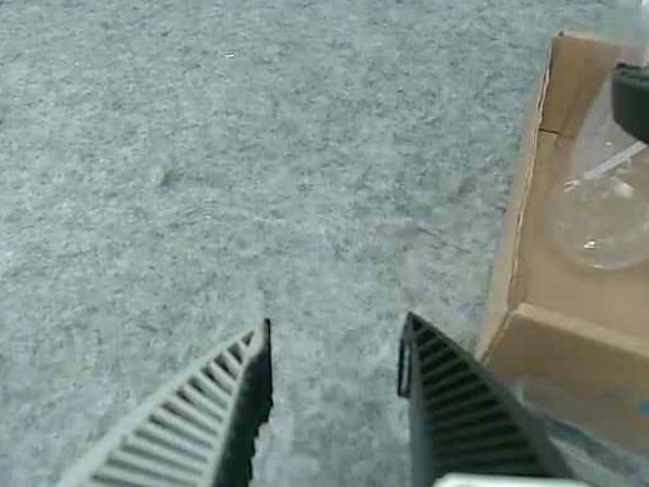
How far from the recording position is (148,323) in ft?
0.77

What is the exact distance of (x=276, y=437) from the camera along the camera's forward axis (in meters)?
0.21

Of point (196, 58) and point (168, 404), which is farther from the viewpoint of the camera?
point (196, 58)

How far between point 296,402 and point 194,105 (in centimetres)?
18.3

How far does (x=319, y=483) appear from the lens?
0.20m

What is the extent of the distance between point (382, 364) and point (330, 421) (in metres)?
0.03

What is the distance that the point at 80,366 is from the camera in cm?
22.3

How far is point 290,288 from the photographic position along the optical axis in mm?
247

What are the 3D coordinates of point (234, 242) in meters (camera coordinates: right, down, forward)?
(-0.042, -0.001, 0.262)

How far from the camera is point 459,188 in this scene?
0.28 metres

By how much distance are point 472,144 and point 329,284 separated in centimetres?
11.8

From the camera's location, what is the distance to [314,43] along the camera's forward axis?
0.36m

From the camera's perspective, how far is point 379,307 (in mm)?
242

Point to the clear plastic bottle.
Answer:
(609, 207)

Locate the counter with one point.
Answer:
(123,127)

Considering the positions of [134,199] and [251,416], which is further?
[134,199]

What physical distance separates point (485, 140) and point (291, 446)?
19.0 centimetres

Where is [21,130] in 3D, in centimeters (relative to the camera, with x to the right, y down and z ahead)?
(-16.2, -6.0, 30.7)
